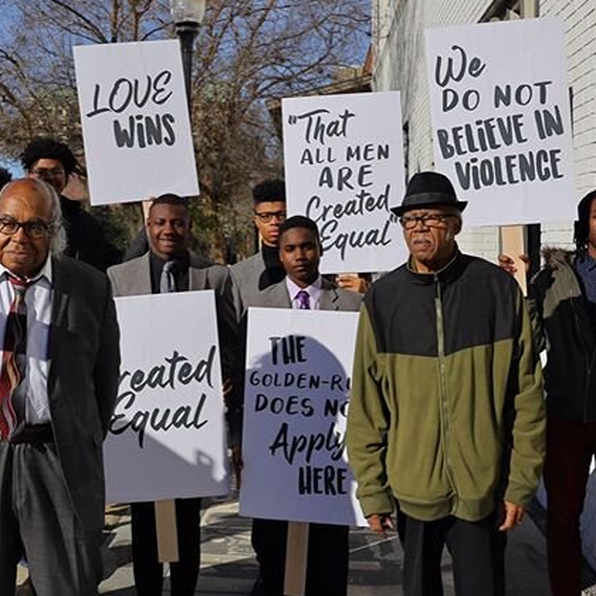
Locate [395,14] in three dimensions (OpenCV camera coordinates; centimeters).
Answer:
(178, -518, 1679)

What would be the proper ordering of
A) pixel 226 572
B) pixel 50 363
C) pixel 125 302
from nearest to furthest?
pixel 50 363 → pixel 125 302 → pixel 226 572

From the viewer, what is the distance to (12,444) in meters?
2.95

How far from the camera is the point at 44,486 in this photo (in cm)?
299

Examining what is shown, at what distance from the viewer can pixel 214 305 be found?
4.24 metres

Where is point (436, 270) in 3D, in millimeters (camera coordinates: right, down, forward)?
(498, -101, 3356)

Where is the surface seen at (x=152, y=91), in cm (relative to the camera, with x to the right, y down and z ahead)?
(-78, -111, 489)

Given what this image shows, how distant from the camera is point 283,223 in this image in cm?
420

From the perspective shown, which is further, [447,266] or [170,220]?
[170,220]

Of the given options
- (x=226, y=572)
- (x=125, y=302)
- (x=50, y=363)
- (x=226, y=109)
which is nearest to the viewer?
(x=50, y=363)

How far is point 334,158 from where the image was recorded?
501 cm

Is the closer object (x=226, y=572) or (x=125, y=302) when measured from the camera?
(x=125, y=302)

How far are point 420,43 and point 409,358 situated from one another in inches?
457

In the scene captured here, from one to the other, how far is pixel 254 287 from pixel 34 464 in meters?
1.88

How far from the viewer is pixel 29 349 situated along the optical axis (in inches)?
117

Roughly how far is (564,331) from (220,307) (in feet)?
5.16

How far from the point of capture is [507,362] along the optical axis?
325 centimetres

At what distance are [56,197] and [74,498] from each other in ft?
3.26

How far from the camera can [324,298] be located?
13.8ft

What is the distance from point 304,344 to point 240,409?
1.69 ft

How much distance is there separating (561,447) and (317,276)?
1.30 m

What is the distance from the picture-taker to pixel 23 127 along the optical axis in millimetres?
14125

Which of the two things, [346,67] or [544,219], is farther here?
[346,67]
